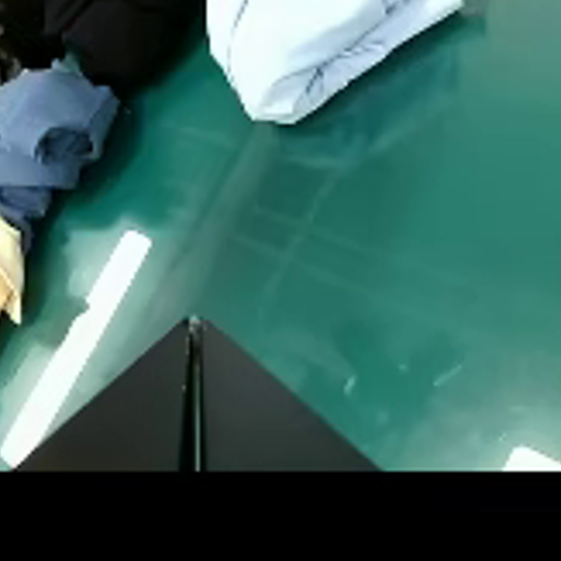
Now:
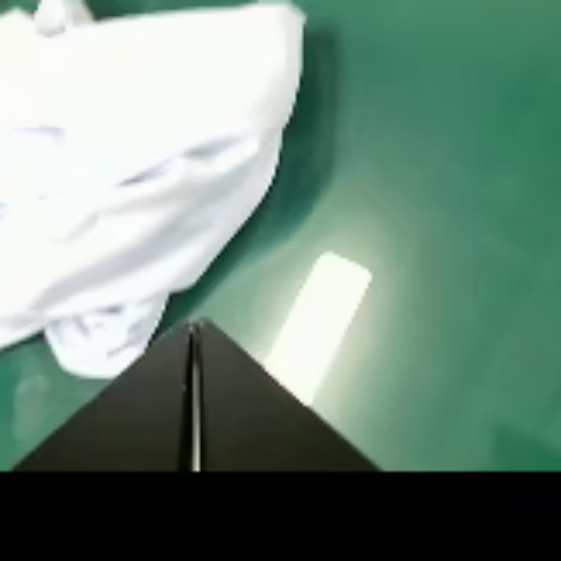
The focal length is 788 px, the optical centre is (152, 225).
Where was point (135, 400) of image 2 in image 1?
on the gripper
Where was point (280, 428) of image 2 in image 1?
on the gripper
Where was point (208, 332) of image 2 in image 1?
on the gripper
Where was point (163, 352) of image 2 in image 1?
on the gripper
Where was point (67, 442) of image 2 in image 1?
on the gripper
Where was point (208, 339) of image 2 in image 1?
on the gripper
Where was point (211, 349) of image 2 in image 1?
on the gripper
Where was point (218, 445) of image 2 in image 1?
on the gripper
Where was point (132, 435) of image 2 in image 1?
on the gripper
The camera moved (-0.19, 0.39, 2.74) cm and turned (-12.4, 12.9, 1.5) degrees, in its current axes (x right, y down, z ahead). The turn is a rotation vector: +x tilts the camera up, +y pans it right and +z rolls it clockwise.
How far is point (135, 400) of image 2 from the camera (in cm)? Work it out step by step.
Match in image 1: it moves with the camera, so can't triangulate
Depth by eye ≈ 12.5 cm
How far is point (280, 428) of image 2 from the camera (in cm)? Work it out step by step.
Match in image 1: it moves with the camera, so can't triangulate
Depth by eye ≈ 11.4 cm
